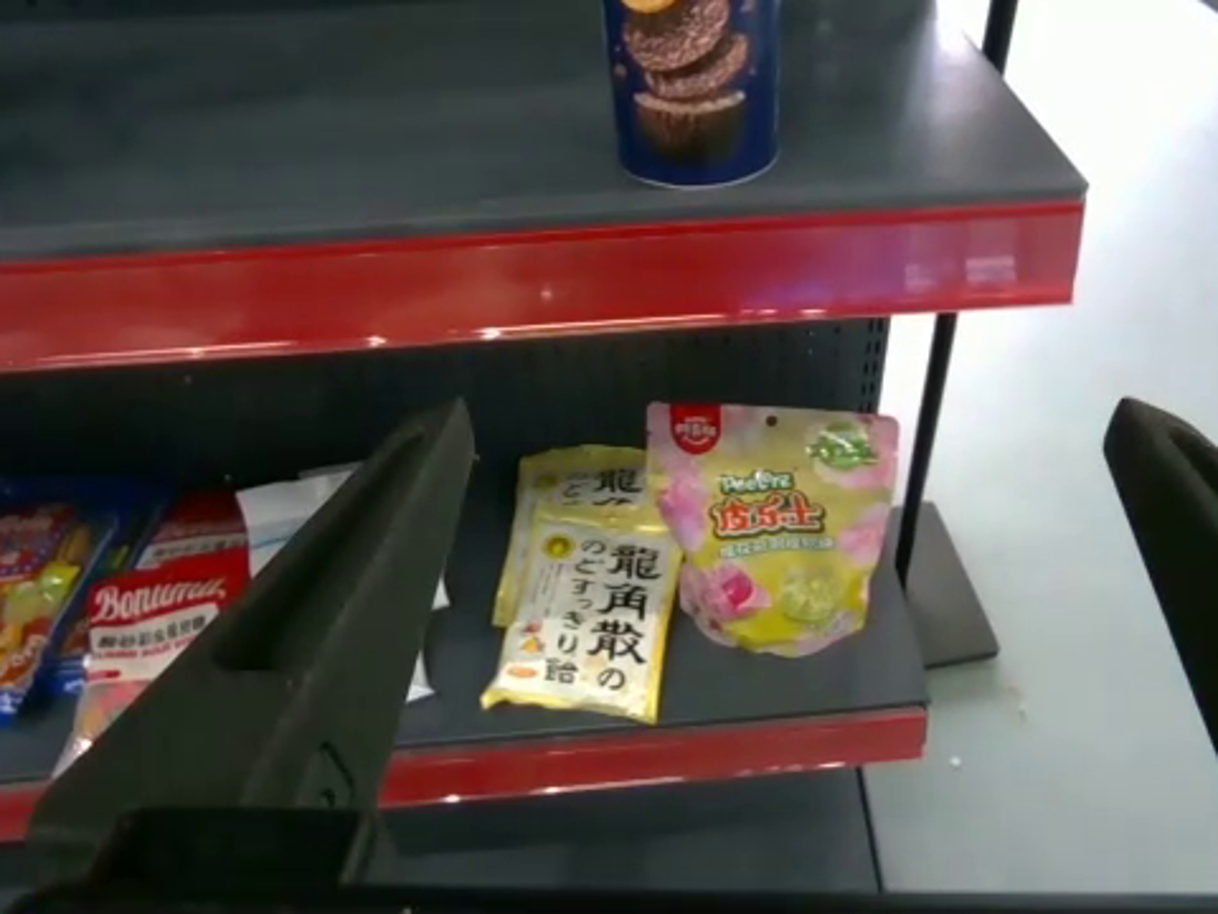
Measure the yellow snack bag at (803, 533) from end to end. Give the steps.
Real span ≈ 15.6 cm
Edge pixels: (669, 526), (885, 538)
Apparent span = √((885 − 669)² + (538 − 526)²) = 216 px
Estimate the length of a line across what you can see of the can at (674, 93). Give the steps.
Real span ≈ 6.2 cm
Edge pixels: (612, 93), (777, 93)
Apparent span = 777 − 612 = 165 px
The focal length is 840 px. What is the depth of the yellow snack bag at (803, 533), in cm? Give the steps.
Distance from the camera = focal length × real span ÷ apparent span = 840 × 15.6 ÷ 216 = 60.7 cm
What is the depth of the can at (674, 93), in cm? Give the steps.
Distance from the camera = focal length × real span ÷ apparent span = 840 × 6.2 ÷ 165 = 31.6 cm
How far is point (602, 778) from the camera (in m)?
0.642
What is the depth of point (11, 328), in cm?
31.0
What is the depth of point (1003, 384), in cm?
167.4
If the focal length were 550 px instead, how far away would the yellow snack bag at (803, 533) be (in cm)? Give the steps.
Distance from the camera = focal length × real span ÷ apparent span = 550 × 15.6 ÷ 216 = 39.7 cm
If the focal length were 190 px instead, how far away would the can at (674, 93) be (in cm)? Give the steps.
Distance from the camera = focal length × real span ÷ apparent span = 190 × 6.2 ÷ 165 = 7.1 cm
